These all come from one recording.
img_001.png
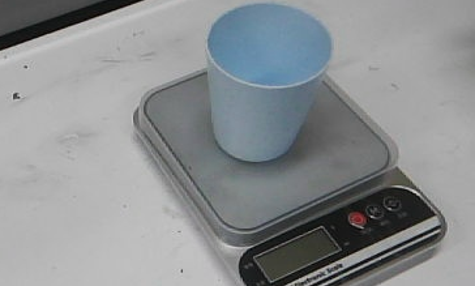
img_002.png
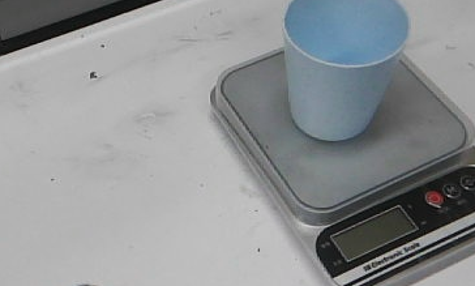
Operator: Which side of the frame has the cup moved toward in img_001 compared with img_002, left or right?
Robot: left
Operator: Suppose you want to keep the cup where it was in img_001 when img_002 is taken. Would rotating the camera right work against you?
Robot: no
